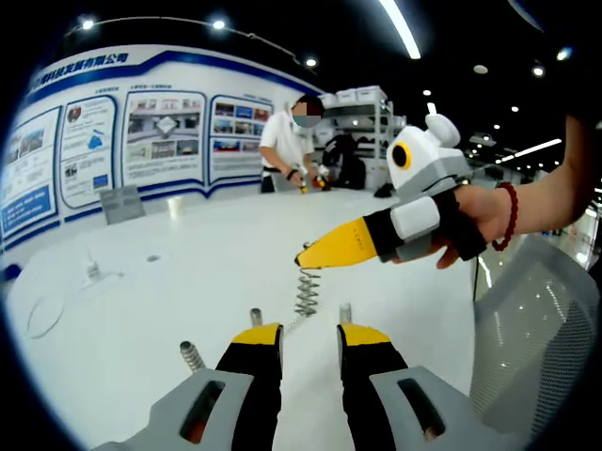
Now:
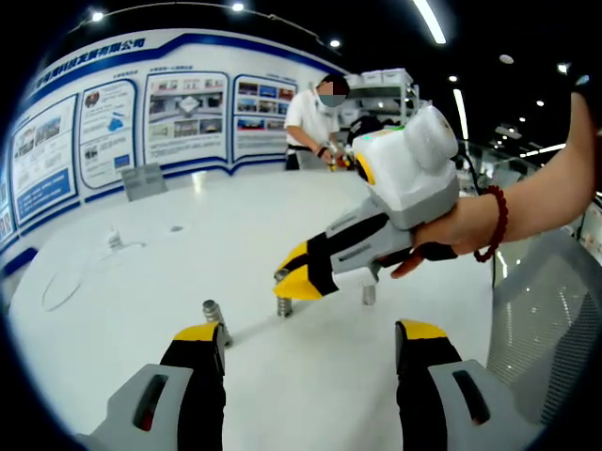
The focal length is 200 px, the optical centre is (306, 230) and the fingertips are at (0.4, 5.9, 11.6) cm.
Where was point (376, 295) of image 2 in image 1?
[352, 310]
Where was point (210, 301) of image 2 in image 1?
[186, 342]
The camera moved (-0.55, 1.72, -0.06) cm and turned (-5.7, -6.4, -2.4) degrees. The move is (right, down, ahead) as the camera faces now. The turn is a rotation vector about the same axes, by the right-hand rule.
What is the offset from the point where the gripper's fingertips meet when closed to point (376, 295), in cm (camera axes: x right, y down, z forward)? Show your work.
Same point in image 1: (352, 310)
Lens distortion: too large to triangulate
Estimated depth ~ 24.3 cm
Right of the camera ~ 9.2 cm
Down from the camera ~ 8.6 cm
Offset = (right, down, depth) - fingertips = (9.2, 8.6, 24.3) - (0.4, 5.9, 11.6) = (8.8, 2.7, 12.7) cm
Between the fingers? no
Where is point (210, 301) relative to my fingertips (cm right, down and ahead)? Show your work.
Same point in image 1: (186, 342)
Lens distortion: too large to triangulate
Estimated depth ~ 14.8 cm
Right of the camera ~ -8.2 cm
Down from the camera ~ 6.0 cm
Offset = (right, down, depth) - fingertips = (-8.2, 6.0, 14.8) - (0.4, 5.9, 11.6) = (-8.6, 0.1, 3.2) cm
Between the fingers? no
